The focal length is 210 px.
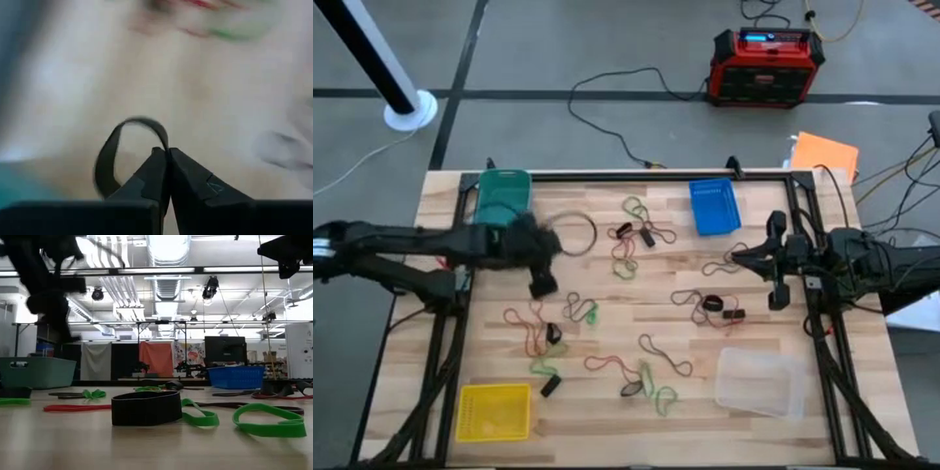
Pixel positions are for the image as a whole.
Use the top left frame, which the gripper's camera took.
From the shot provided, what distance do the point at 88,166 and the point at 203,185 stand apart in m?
0.212

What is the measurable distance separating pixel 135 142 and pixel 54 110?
12.5 cm

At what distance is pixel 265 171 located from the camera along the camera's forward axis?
203 mm

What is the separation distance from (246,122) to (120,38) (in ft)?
0.603

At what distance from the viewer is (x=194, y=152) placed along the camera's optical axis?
223 millimetres

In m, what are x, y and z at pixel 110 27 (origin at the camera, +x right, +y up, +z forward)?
(-0.062, 0.121, 0.281)

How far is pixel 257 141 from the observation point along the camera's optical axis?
0.689 feet

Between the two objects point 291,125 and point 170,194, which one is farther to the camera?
point 291,125

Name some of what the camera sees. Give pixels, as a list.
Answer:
- black rubber band (108, 158)

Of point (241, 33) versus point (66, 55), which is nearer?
point (241, 33)

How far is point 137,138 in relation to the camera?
24.2 cm

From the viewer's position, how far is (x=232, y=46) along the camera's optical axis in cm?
23.4

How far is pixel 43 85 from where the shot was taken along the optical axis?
29.2 centimetres

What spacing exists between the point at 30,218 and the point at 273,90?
0.757 feet

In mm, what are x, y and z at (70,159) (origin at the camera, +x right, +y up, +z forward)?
(-109, -53, 260)

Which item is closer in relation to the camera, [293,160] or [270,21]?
[293,160]

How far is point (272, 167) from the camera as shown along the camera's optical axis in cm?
20.2

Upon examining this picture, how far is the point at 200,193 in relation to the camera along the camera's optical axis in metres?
0.063
